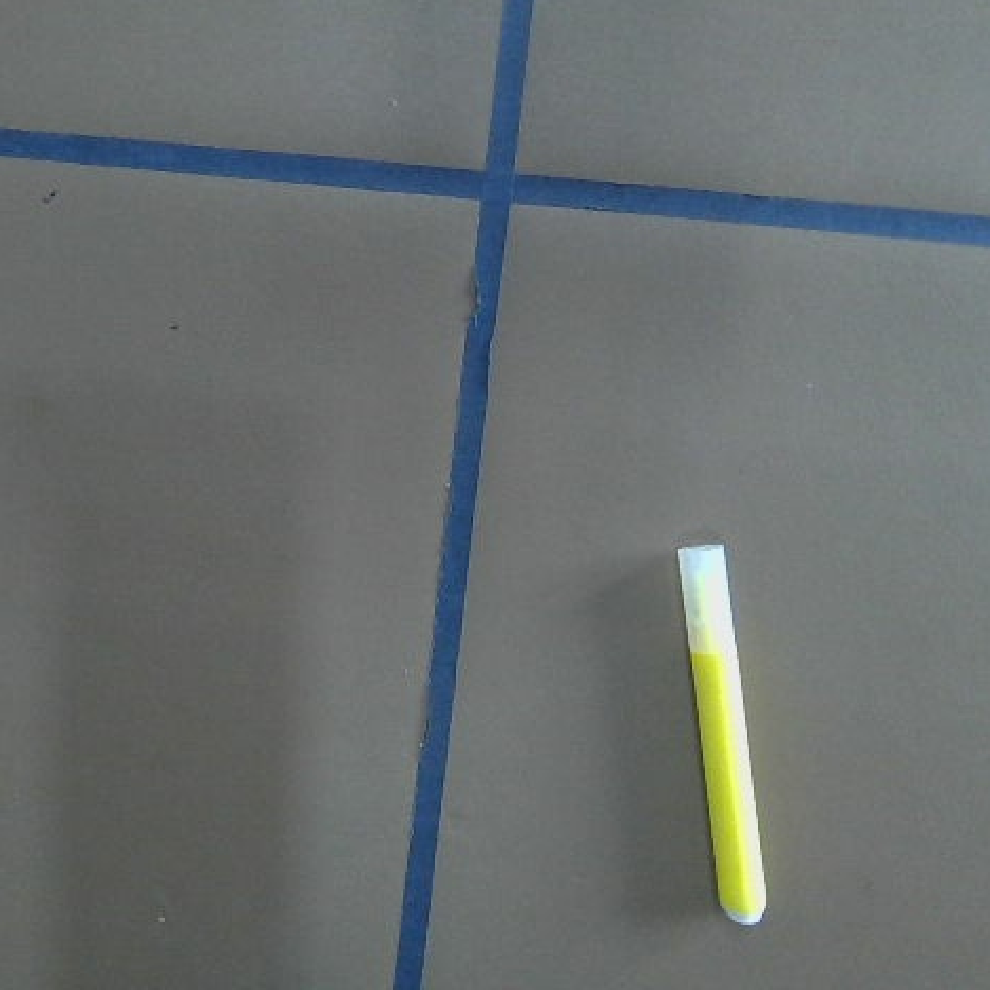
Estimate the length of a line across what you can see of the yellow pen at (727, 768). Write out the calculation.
True span ≈ 13.3 cm
Edge pixels: (701, 548), (746, 923)
Span in pixels = sqrt((746 - 701)^2 + (923 - 548)^2) = 378 px
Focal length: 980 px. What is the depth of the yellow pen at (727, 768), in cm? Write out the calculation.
Depth = focal length * true span / span in pixels = 980 * 13.3 / 378 = 34.5 cm
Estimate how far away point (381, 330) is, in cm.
34.8
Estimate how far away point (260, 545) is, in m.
0.353
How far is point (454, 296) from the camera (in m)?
0.346
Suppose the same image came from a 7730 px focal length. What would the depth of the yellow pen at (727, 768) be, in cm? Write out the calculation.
Depth = focal length * true span / span in pixels = 7730 * 13.3 / 378 = 272.0 cm
